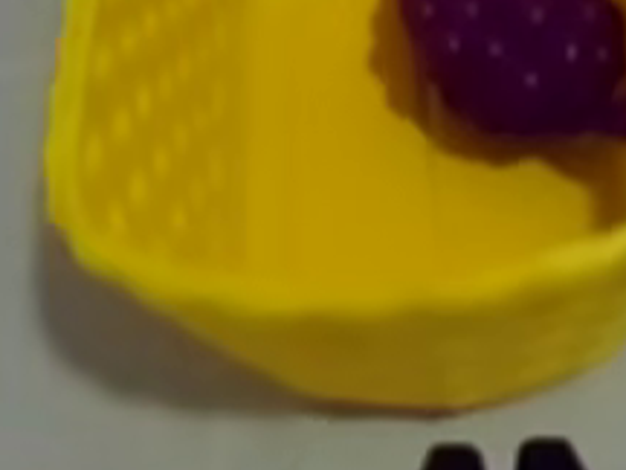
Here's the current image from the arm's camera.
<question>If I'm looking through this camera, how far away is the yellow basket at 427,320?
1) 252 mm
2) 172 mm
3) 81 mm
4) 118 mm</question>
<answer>1</answer>
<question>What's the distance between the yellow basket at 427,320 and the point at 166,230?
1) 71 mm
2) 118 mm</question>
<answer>2</answer>
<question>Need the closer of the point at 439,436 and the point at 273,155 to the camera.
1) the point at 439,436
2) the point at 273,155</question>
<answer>1</answer>
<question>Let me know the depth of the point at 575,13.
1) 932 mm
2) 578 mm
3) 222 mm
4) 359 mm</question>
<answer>4</answer>
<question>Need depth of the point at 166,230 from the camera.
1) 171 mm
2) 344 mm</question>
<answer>2</answer>
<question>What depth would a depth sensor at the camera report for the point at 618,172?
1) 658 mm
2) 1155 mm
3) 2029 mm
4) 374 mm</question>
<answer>4</answer>
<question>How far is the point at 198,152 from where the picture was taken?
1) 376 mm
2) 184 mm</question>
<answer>1</answer>
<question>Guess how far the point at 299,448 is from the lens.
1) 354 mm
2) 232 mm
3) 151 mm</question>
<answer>1</answer>
